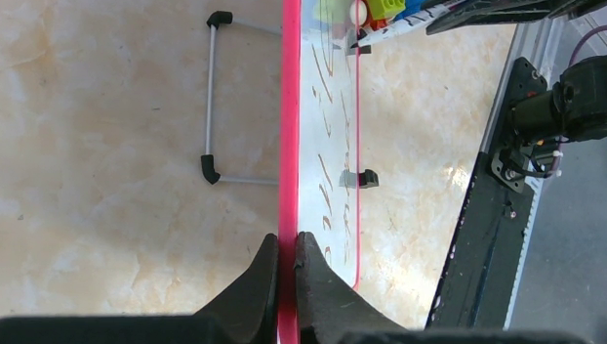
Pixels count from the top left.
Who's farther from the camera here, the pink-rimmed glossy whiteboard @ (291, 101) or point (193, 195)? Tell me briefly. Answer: It's point (193, 195).
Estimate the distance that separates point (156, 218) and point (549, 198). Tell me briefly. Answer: Somewhere around 0.557m.
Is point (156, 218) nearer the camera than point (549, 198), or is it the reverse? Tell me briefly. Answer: The nearer one is point (156, 218).
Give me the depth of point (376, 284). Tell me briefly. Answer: Around 0.441m.
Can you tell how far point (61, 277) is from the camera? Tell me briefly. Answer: 0.295m or so.
